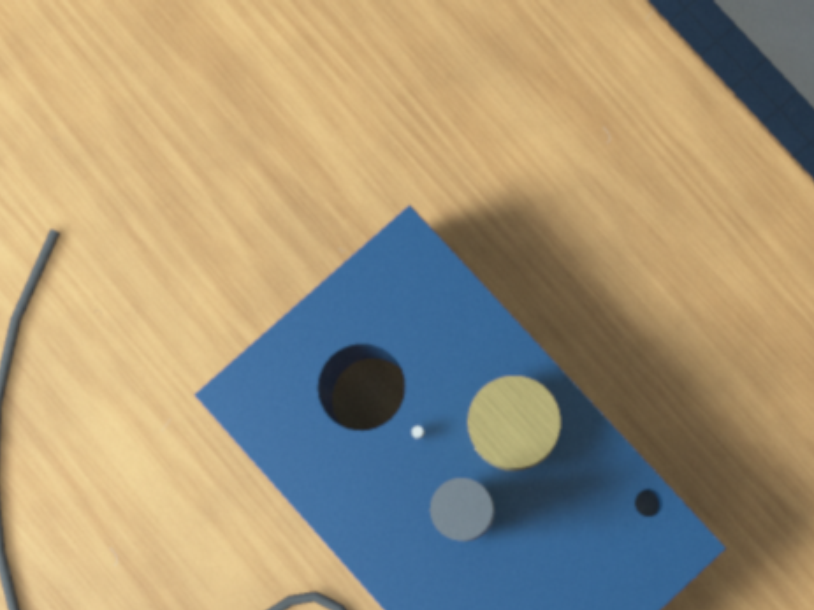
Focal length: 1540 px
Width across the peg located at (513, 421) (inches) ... 1.4 inches
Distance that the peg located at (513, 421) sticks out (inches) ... 0.9 inches
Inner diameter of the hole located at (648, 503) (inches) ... 0.4 inches
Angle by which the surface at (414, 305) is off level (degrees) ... 0°
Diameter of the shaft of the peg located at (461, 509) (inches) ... 0.9 inches
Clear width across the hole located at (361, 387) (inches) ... 1.4 inches
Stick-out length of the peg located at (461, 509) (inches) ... 2.1 inches
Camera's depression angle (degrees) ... 80°
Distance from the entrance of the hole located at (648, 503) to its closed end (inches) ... 0.6 inches
